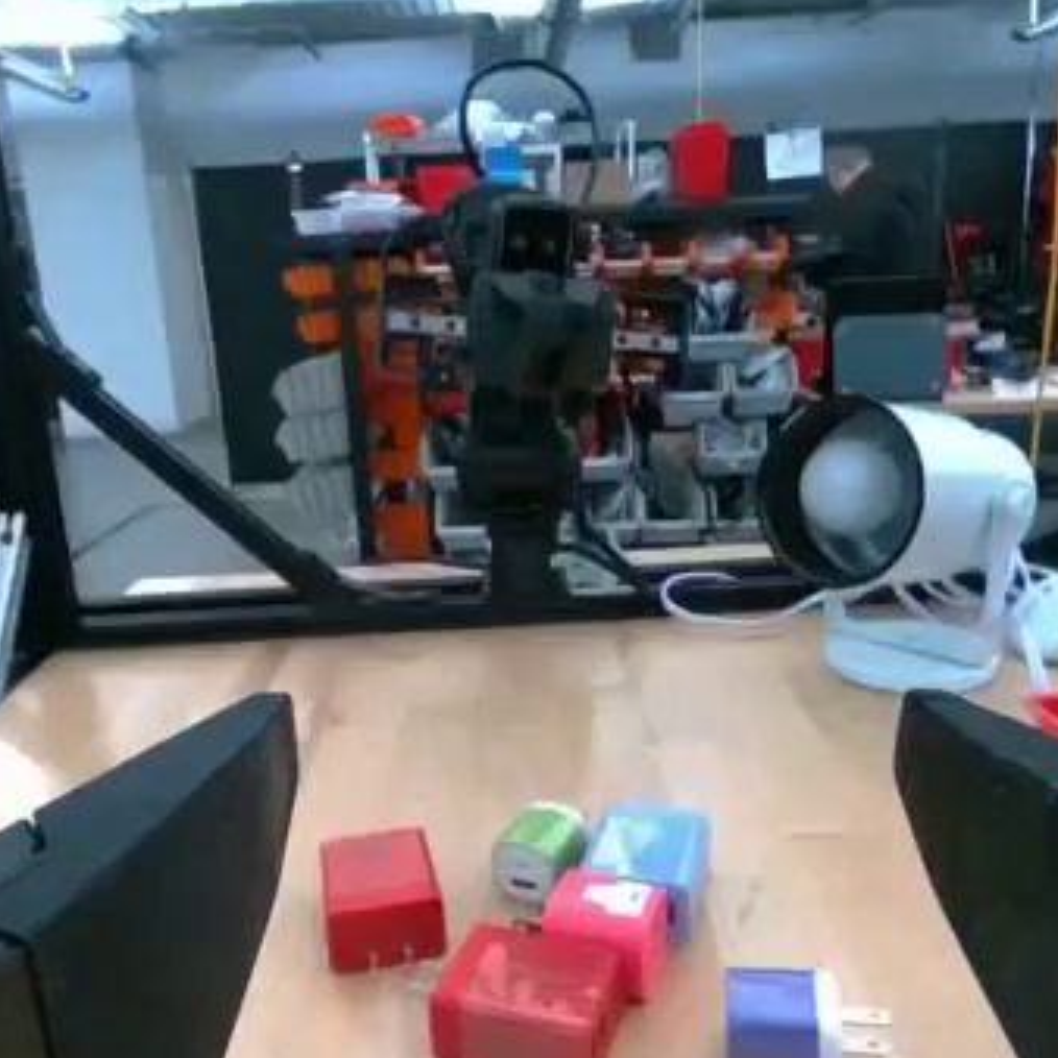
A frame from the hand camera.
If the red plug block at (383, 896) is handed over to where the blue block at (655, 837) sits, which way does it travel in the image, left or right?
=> Right.
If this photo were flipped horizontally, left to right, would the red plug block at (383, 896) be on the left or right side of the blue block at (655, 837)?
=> Right.
